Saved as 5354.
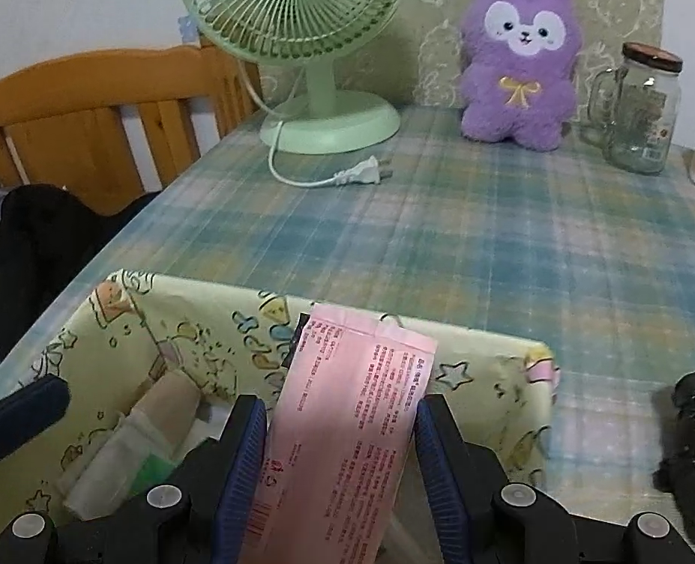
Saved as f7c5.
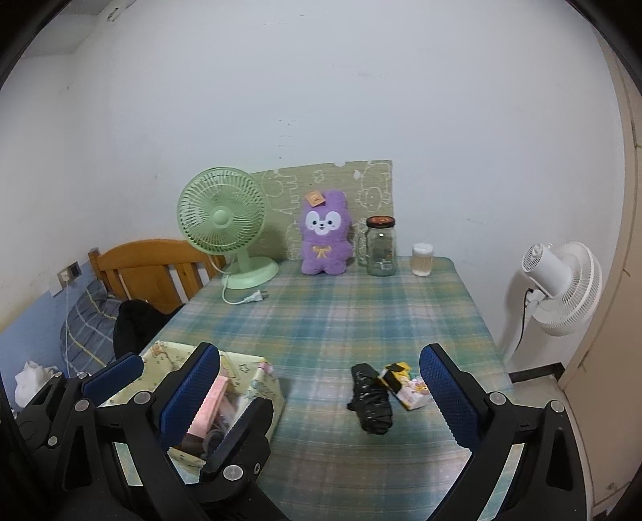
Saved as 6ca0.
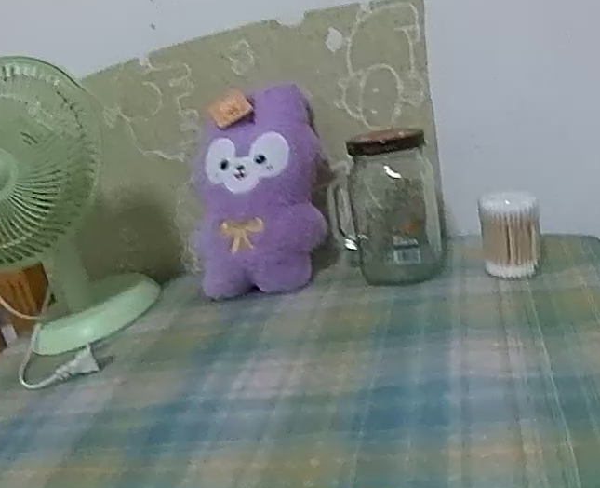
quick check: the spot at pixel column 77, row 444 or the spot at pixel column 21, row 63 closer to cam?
the spot at pixel column 77, row 444
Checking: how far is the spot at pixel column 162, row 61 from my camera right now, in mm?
657 mm
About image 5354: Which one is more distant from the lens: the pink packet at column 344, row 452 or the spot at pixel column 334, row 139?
the spot at pixel column 334, row 139
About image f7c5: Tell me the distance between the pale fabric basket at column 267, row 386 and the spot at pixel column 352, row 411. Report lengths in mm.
123 mm
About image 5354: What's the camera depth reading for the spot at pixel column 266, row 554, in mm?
106 mm
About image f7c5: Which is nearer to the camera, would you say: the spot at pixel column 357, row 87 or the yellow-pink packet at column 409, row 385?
the yellow-pink packet at column 409, row 385
